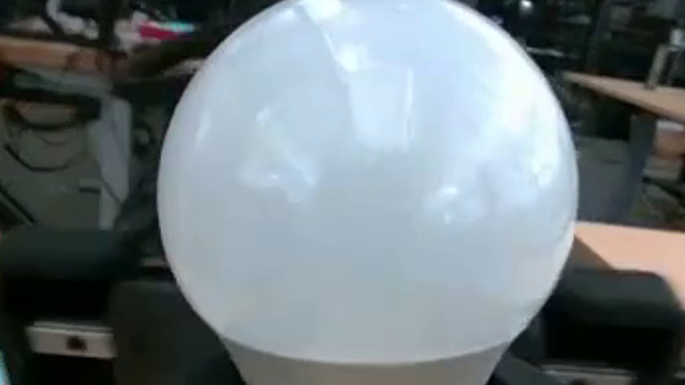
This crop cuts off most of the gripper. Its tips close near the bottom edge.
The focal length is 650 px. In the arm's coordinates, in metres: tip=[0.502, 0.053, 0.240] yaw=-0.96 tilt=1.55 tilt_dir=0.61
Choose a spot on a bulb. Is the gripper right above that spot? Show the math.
Bulb: at (366, 183)
Going straight down, the gripper lands: below the image
Error right in the image ≈ -0.011 m
Error up in the image ≈ -0.029 m, ignoring height (the point only appears above the landing spot because of the viewpoint)
Image right, in the arm's axes = (cos(yaw), sin(yaw)) = (cos(-0.96), sin(-0.96)) = (0.574, -0.819)
Image up, in the arm's axes = (-sin(yaw), cos(yaw)) = (0.819, 0.574)
Move = error right · image right + error up · image up = -0.011 · (0.574, -0.819) + (-0.029) · (0.819, 0.574) = (-0.030, -0.008) m
Goal = tip + move = (0.502, 0.053) + (-0.030, -0.008) = (0.472, 0.045) m
Length of the move = √((-0.030)² + (-0.008)²) = 0.031 m
Lined up (within 0.02 m)? 0.031 ≥ 0.02, so no
